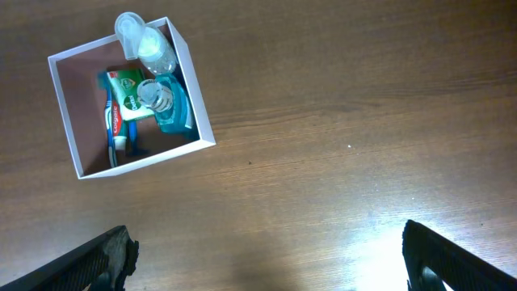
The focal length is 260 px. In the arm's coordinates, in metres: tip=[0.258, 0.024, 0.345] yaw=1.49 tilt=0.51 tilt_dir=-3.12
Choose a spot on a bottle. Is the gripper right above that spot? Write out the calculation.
Bottle: pixel (146, 45)
Spot straight below the gripper: (268, 180)
Error right in the image ≈ -0.156 m
Error up in the image ≈ 0.179 m
Image right, in the arm's axes = (cos(yaw), sin(yaw)) = (cos(1.49), sin(1.49)) = (0.081, 0.997)
Image up, in the arm's axes = (-sin(yaw), cos(yaw)) = (-0.997, 0.081)
Move = error right · image right + error up · image up = -0.156 · (0.081, 0.997) + 0.179 · (-0.997, 0.081) = (-0.191, -0.141) m
New position = tip + move = (0.258, 0.024) + (-0.191, -0.141) = (0.067, -0.117) m
Length of the move = √((-0.191)² + (-0.141)²) = 0.237 m
Lined up (within 0.02 m)? 0.237 ≥ 0.02, so no
